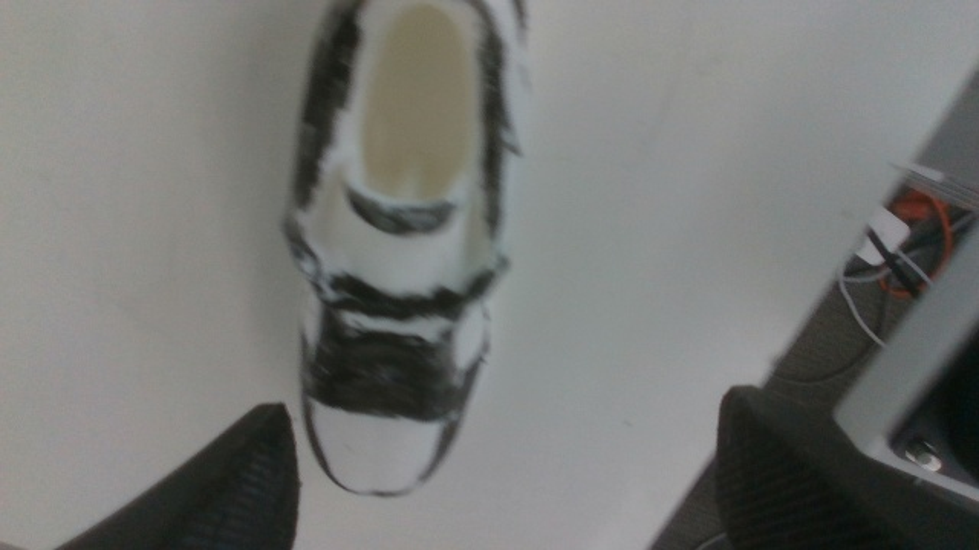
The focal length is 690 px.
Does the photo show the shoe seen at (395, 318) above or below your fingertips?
In the photo, the shoe seen at (395, 318) is above the fingertips.
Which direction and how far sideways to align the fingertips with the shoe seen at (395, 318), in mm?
Close to 25 millimeters left.
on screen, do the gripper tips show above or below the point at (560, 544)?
The gripper tips appear above the point at (560, 544) in the photo.
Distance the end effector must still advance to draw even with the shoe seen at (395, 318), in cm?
It's 4 centimeters.
